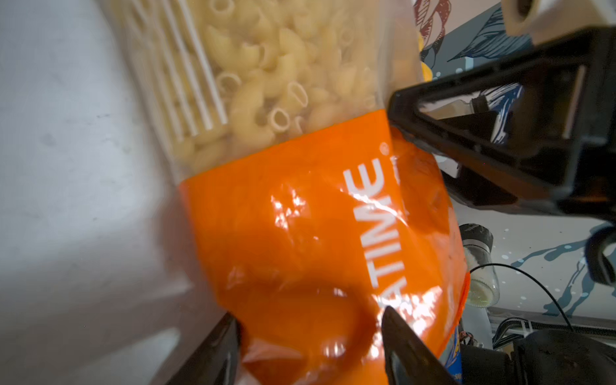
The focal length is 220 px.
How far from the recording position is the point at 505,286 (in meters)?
0.501

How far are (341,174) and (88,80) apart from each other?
10.1cm

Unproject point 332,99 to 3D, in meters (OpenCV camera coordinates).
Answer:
(0.011, -0.040, 0.101)

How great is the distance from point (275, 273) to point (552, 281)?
2.074 feet

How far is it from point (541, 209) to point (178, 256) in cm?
17.1

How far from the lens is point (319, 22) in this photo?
0.335 ft

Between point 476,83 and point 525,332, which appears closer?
point 476,83

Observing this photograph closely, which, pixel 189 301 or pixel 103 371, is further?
pixel 189 301

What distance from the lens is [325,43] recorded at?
0.102 m

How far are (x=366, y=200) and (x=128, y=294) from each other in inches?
3.90

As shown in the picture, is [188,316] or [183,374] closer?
[183,374]

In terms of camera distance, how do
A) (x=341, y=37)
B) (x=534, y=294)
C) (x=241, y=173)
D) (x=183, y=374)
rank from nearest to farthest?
(x=183, y=374)
(x=241, y=173)
(x=341, y=37)
(x=534, y=294)

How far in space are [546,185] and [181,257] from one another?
153 mm

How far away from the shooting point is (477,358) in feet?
0.770

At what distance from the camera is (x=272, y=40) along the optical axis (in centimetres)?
9.2

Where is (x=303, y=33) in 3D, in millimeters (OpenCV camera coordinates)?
(-2, -66, 98)

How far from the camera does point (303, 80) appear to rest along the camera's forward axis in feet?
0.316

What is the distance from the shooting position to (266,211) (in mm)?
86

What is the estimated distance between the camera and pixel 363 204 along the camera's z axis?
0.099 metres

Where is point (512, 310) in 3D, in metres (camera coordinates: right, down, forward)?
(0.474, 0.254, 0.513)

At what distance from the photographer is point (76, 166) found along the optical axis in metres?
0.076

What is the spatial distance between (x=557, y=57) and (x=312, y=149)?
4.33 inches

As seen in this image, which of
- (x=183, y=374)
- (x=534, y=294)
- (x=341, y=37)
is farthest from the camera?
(x=534, y=294)
